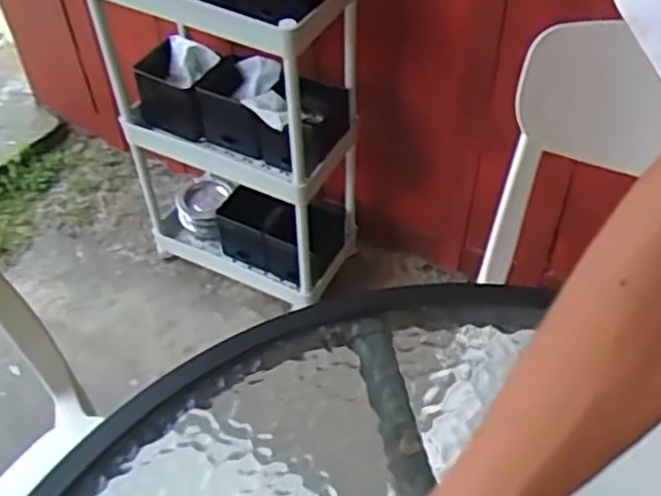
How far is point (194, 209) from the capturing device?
57.42 inches

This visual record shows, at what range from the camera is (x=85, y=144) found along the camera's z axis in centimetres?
173.8

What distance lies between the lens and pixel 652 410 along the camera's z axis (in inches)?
11.15

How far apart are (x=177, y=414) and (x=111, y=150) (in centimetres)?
136.0

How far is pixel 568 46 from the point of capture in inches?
26.90

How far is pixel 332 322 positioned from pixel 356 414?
75mm

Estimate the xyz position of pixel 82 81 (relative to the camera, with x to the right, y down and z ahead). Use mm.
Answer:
(-554, -374, 1694)

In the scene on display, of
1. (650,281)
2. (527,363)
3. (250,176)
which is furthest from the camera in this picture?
(250,176)

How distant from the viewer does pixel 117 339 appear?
1333 mm

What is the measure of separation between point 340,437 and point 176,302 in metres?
1.01

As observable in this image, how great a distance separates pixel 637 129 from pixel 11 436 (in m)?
1.08

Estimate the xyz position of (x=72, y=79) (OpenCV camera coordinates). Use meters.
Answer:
(-0.572, -0.376, 1.685)

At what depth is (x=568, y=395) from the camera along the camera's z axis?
286 millimetres

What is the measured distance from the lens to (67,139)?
175.2cm

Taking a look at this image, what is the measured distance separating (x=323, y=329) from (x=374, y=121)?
0.75 m

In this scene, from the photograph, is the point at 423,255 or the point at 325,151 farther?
the point at 423,255

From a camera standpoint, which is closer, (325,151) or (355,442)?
(355,442)

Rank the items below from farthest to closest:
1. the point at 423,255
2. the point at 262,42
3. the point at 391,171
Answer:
the point at 423,255
the point at 391,171
the point at 262,42

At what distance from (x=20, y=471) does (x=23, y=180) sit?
1.05m

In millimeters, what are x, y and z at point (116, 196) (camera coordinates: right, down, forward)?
(-464, -113, 1637)

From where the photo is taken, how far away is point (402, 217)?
1.38 m

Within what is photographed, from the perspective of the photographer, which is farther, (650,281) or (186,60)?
(186,60)

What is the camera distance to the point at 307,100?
3.744 feet
